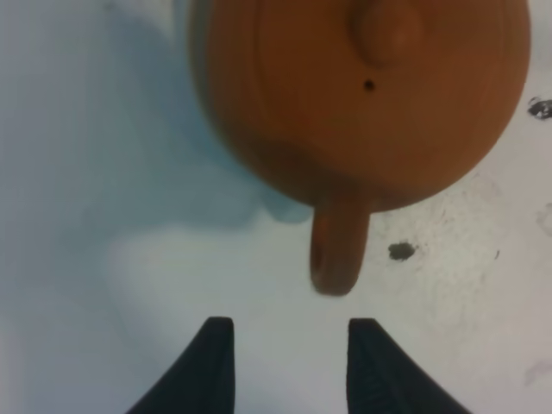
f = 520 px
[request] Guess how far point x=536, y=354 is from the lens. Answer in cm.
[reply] 21.1 cm.
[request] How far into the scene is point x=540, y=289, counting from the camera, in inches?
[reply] 8.1 in.
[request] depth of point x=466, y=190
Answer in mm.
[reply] 198 mm.
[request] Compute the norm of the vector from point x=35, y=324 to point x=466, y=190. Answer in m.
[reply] 0.175 m.
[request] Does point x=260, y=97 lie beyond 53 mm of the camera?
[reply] Yes.
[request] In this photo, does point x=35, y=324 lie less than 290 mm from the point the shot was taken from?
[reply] Yes.
